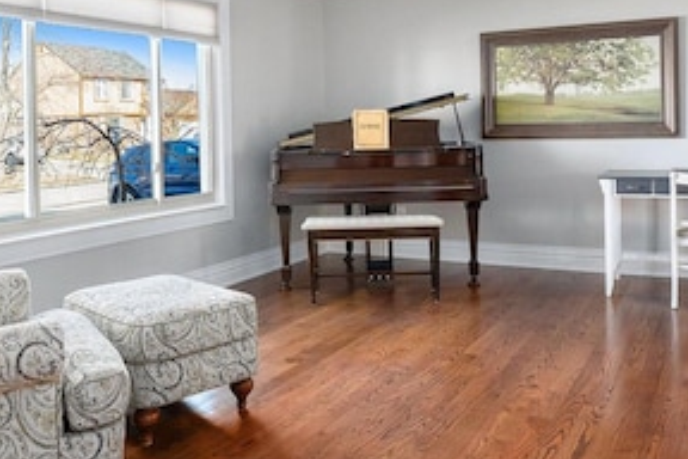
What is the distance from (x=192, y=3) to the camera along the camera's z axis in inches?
198

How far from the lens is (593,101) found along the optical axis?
5.32 meters

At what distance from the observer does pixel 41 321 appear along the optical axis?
229cm

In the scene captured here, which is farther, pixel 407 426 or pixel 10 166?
pixel 10 166

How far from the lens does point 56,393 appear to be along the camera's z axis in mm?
2199

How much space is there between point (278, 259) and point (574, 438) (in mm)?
3678

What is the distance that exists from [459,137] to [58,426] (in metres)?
3.99

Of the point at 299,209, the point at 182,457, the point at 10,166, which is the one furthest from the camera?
the point at 299,209

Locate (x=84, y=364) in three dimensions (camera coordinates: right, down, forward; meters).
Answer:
(-0.80, 0.40, 2.34)

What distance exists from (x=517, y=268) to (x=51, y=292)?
3.35 meters

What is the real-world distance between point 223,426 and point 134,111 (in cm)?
259

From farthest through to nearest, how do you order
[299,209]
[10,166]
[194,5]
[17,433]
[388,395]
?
[299,209] > [194,5] > [10,166] > [388,395] > [17,433]

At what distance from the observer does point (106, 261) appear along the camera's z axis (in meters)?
4.55

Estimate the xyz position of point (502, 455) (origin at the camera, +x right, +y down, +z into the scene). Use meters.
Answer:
(0.56, 0.77, 2.62)

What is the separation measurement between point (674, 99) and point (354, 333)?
288cm

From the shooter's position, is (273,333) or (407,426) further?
(273,333)

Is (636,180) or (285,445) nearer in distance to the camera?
(285,445)

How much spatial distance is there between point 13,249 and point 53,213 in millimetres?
426

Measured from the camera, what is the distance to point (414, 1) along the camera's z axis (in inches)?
233

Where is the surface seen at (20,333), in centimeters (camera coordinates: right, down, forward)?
(-90, 28, 212)

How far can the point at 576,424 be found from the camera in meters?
2.86

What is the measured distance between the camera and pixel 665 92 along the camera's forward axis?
5.05 metres

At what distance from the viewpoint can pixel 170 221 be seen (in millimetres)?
4994
